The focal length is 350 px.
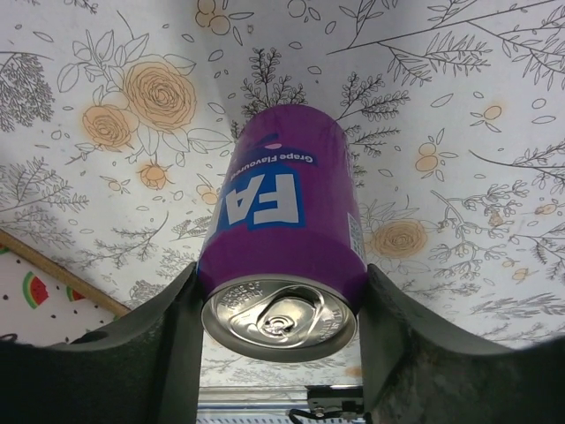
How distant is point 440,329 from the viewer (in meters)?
0.075

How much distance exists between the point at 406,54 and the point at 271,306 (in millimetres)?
136

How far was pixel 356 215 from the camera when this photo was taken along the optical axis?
0.140m

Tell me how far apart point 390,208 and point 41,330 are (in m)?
0.268

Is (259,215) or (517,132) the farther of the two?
(517,132)

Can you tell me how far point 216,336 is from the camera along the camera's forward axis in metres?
0.128

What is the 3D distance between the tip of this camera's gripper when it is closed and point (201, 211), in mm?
110

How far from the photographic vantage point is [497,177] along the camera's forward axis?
211 millimetres

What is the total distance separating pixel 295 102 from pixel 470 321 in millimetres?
261

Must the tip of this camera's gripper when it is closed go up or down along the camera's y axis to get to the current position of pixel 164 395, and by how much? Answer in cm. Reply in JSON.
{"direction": "down", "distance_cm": 2.2}

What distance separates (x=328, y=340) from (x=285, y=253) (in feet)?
0.142

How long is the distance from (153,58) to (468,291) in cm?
28.4

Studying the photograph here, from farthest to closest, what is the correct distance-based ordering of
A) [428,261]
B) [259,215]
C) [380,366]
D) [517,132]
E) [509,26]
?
1. [428,261]
2. [517,132]
3. [509,26]
4. [259,215]
5. [380,366]

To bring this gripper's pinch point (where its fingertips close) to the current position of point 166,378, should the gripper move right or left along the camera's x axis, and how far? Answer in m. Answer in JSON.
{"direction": "left", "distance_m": 0.027}

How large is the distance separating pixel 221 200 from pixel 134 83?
9.4cm

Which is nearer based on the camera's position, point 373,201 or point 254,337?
point 254,337

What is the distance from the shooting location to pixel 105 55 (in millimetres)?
173

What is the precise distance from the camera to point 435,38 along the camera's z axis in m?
0.161

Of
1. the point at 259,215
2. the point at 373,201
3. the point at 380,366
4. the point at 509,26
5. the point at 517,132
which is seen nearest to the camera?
the point at 380,366

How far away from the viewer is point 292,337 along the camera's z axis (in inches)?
5.02

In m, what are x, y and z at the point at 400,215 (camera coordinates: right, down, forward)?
(0.078, -0.001, 0.235)

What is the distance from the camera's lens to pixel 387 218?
0.237 metres

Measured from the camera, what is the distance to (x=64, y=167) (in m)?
0.221

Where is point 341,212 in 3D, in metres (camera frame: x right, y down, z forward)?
(0.021, -0.001, 0.129)

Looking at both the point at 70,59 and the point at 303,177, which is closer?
the point at 303,177

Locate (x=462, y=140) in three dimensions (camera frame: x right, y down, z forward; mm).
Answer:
(100, -43, 195)

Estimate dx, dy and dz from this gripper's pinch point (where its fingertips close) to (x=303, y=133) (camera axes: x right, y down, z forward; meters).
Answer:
(0.009, -0.056, 0.009)
